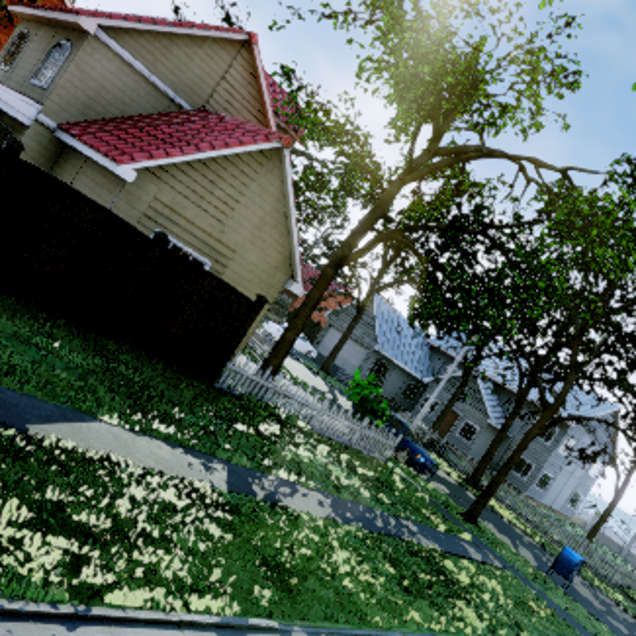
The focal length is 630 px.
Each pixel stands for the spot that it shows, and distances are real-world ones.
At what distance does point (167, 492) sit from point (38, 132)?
1510 cm

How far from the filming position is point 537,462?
42.6m

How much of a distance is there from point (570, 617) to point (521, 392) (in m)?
16.4

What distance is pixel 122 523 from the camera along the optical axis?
6.67 m

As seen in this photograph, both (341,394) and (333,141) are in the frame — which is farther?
(341,394)

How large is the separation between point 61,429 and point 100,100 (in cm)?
1486

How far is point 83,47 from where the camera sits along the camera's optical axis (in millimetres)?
19381

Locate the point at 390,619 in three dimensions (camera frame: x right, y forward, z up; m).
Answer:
(1.04, 8.52, -4.27)

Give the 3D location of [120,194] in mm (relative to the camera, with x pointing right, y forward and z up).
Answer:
(-4911, 16413, 3030)

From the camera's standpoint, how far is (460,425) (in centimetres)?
4436

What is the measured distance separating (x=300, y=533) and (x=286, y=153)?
1184 centimetres

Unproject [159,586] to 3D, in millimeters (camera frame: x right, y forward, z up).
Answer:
(-1509, 6004, -2607)

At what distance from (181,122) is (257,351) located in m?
12.3

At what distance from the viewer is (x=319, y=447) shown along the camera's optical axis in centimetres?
1614

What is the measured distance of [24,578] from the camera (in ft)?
17.0

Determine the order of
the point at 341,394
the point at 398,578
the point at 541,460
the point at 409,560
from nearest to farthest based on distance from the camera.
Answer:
the point at 398,578
the point at 409,560
the point at 341,394
the point at 541,460

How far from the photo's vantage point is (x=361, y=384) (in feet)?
65.7

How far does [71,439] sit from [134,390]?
10.8 feet

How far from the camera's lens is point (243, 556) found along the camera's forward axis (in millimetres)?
7806

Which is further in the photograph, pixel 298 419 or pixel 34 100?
pixel 34 100

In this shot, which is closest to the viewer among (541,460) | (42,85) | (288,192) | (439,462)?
(288,192)

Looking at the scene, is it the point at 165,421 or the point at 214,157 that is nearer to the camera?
the point at 165,421

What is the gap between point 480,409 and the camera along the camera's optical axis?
144ft
